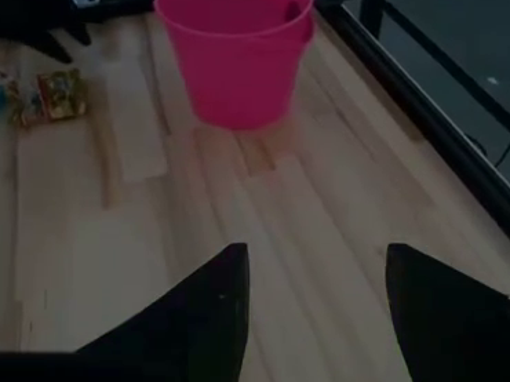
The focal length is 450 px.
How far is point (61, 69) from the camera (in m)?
0.52
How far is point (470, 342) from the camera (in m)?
0.07
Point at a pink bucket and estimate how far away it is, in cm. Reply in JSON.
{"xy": [235, 4], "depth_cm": 47.4}
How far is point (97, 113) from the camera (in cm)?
47.2
